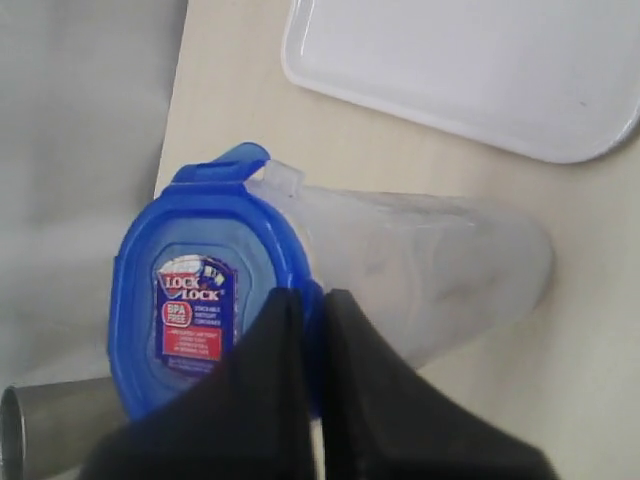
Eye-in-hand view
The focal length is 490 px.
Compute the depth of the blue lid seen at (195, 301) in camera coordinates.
13.9 centimetres
